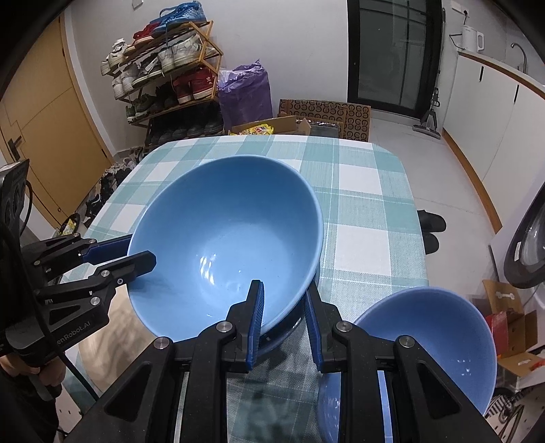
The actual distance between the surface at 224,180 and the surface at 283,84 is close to 103.0 centimeters.
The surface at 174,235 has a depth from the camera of 19.6 centimeters.
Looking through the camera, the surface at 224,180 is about 20.1 centimeters away.
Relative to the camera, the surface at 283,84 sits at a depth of 90.2 centimeters.
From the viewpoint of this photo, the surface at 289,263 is 18.5 centimeters away.
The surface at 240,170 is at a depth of 19.3 centimeters.
